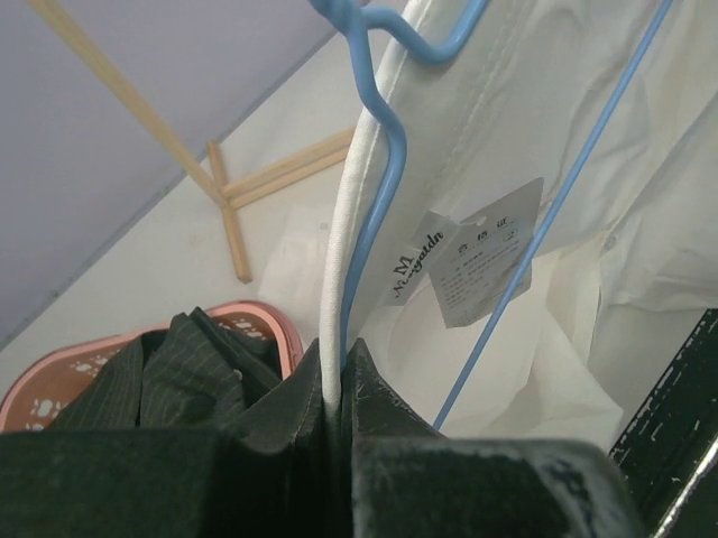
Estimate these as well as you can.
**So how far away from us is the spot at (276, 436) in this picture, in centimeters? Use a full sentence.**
Measured from the camera, the spot at (276, 436) is 7.0 cm away.

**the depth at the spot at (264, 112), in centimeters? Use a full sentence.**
The spot at (264, 112) is at a depth of 75.0 cm.

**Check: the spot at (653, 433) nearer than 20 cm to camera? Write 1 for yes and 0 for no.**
0

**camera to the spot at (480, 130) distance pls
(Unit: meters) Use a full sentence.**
The estimated depth of the spot at (480, 130) from the camera is 0.129 m.

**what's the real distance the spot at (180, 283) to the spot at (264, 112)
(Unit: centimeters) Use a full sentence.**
Between the spot at (180, 283) and the spot at (264, 112), the distance is 32.7 cm.

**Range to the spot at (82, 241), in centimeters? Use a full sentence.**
From the lens, the spot at (82, 241) is about 69.5 cm away.

